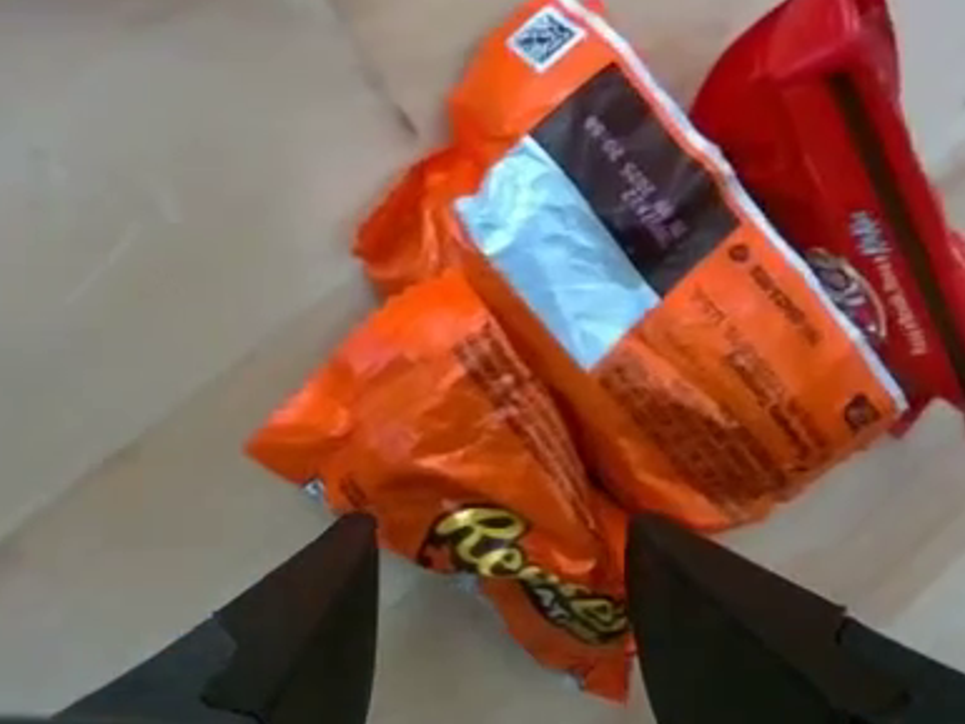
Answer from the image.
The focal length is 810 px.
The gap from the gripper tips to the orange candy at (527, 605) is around 1.1 centimeters.
